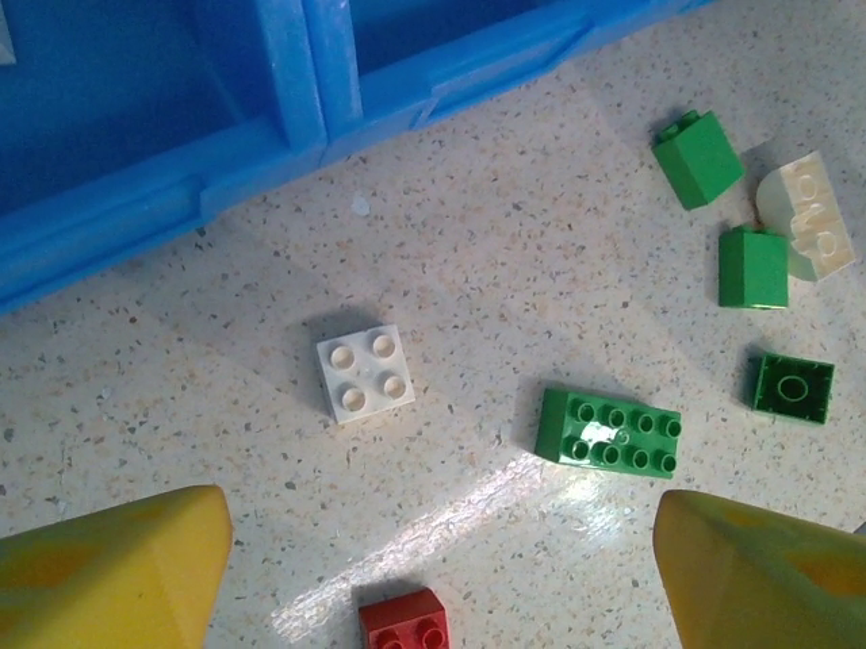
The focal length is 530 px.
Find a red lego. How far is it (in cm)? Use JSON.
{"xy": [410, 621], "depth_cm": 20.2}
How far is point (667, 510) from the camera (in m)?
0.088
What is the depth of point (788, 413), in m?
0.270
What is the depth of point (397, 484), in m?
0.221
